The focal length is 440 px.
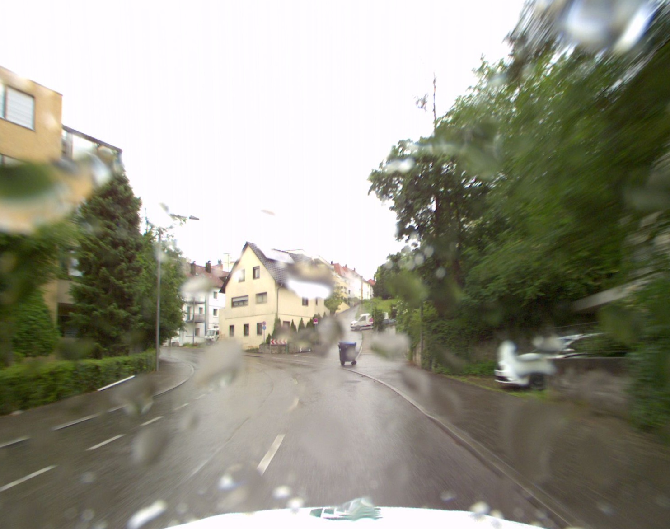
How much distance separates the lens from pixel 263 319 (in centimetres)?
4555

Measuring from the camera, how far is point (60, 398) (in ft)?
37.5

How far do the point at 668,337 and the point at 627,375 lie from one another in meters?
1.00

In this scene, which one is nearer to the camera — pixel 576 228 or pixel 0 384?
pixel 576 228

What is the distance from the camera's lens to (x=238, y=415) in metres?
9.07

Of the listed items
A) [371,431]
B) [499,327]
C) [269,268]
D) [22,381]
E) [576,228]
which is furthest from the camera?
[269,268]

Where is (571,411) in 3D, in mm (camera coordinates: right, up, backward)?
(4502, -2766, -7965)

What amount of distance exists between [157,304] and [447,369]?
56.3ft

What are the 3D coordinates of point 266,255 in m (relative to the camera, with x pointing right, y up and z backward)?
(-7.40, 0.75, -47.99)

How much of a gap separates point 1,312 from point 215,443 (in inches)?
273

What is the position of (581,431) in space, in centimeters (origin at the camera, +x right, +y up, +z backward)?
(374, -249, -628)

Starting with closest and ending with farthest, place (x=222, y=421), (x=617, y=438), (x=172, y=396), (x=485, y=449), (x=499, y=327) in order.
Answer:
(x=485, y=449) → (x=617, y=438) → (x=222, y=421) → (x=172, y=396) → (x=499, y=327)

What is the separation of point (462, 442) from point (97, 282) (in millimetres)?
16145

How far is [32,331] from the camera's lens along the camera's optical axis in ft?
46.0

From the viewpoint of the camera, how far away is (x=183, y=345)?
5512 centimetres

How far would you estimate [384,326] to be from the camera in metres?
60.9

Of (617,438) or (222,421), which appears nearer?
(617,438)

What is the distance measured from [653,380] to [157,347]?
2484cm

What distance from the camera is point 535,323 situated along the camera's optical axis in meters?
17.3

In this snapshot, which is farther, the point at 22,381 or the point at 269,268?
the point at 269,268

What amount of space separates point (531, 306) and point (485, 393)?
779 centimetres

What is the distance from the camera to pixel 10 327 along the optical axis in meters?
9.95

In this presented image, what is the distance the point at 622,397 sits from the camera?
22.3 ft
